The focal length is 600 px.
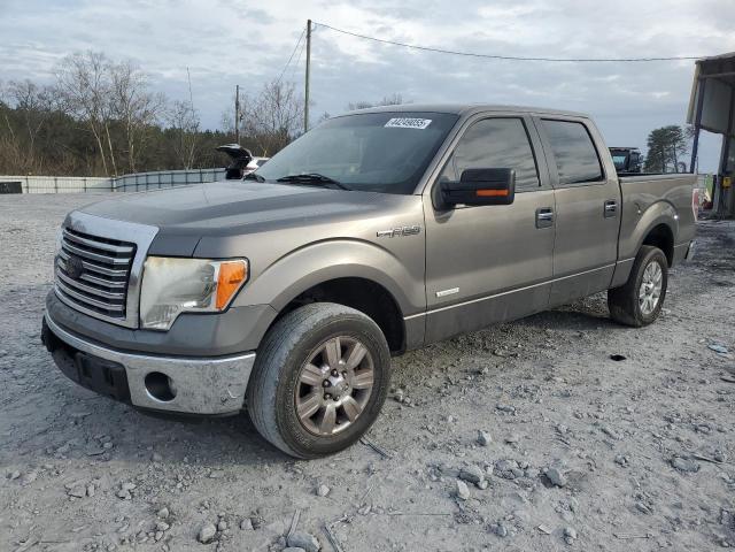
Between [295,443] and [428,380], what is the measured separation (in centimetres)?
145

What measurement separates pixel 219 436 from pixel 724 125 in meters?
14.7

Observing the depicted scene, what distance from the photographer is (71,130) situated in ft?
157

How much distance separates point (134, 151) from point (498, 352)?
50.1 m

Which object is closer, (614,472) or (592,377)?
(614,472)

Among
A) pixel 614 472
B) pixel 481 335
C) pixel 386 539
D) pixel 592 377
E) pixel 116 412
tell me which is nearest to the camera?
pixel 386 539

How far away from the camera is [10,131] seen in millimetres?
43281

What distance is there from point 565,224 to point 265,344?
253cm

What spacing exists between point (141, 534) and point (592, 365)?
131 inches

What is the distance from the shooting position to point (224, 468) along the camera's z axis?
3.01 metres

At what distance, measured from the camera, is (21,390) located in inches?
150

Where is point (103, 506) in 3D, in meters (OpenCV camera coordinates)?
(-1.18, 1.03, 2.66)

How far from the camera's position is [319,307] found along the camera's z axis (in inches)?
119

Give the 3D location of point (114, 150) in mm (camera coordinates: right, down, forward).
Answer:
(-20832, -10345, 49094)

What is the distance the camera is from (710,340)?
16.7ft

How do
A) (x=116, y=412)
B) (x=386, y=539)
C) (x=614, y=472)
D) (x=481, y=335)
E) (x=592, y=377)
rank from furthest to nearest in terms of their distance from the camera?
1. (x=481, y=335)
2. (x=592, y=377)
3. (x=116, y=412)
4. (x=614, y=472)
5. (x=386, y=539)

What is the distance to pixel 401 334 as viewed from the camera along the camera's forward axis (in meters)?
3.46

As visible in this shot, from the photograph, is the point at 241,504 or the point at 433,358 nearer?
the point at 241,504

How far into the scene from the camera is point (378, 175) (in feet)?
11.9

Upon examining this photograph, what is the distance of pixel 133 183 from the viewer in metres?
34.6

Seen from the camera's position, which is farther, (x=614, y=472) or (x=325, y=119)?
(x=325, y=119)

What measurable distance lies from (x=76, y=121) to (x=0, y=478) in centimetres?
5174

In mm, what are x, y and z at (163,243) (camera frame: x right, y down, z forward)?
(-919, -148, 2689)
